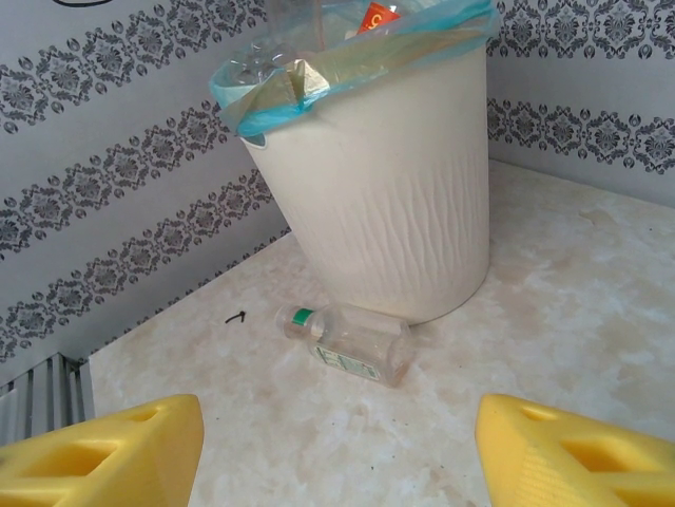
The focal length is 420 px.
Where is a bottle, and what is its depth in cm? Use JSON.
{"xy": [362, 342], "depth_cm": 42.1}
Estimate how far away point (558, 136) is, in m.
0.579
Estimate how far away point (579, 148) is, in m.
0.562
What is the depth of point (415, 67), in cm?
29.4
